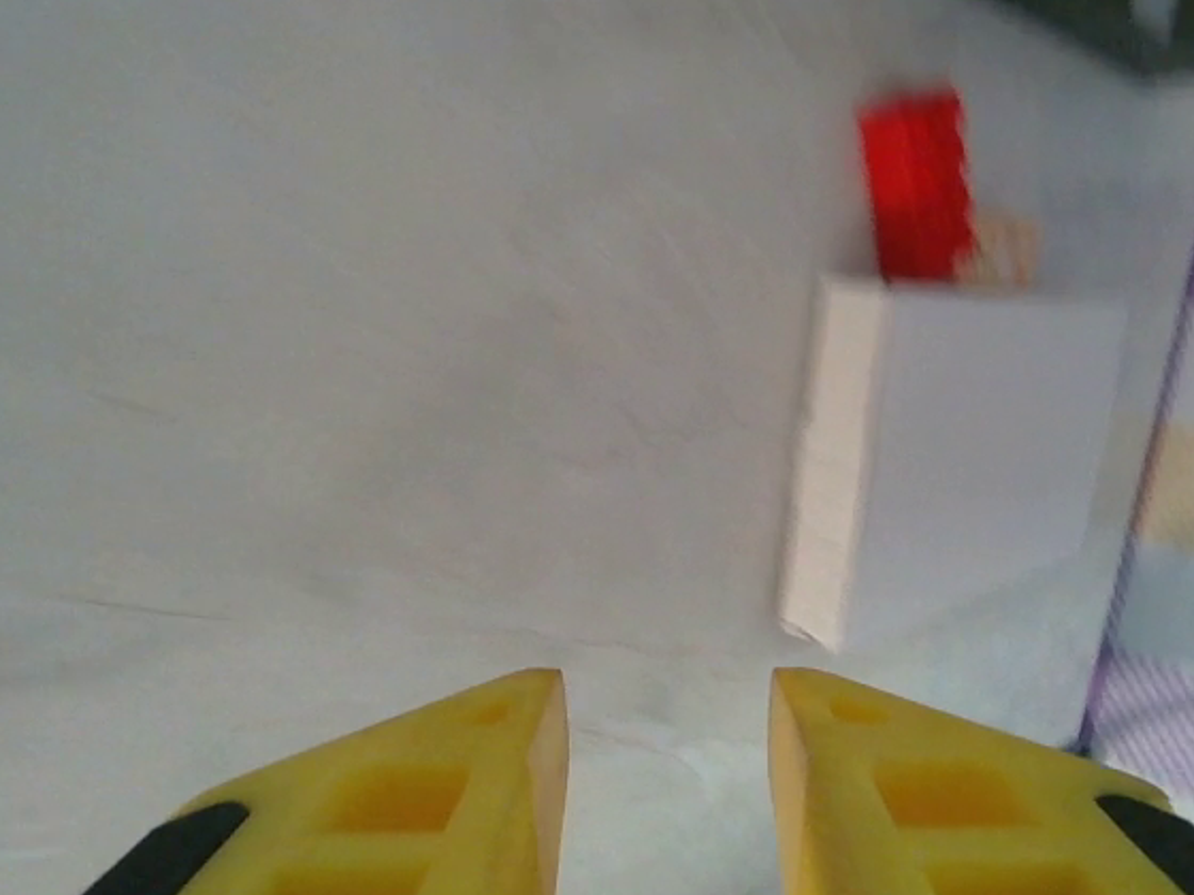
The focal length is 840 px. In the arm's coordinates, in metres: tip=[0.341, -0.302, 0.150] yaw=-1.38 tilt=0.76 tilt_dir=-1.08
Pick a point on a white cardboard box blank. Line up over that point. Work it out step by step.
White cardboard box blank: at (956, 427)
Where the gripper would land: (272, 451)
Gap right in the picture ≈ 0.231 m
Gap up in the picture ≈ -0.033 m (measured in the arm's xy plane; from this camera angle, the point appears above the landing spot)
Picture right, in the arm's axes = (cos(yaw), sin(yaw)) = (cos(-1.38), sin(-1.38)) = (0.190, -0.982)
Picture up, in the arm's axes = (-sin(yaw), cos(yaw)) = (0.982, 0.190)
Move = gap right · picture right + gap up · picture up = 0.231 · (0.190, -0.982) + (-0.033) · (0.982, 0.190) = (0.011, -0.233) m
Target = tip + move = (0.341, -0.302) + (0.011, -0.233) = (0.352, -0.535) m
Length of the move = √(0.011² + (-0.233)²) = 0.233 m
Lined up before moving (within 0.02 m)? 0.233 ≥ 0.02, so no
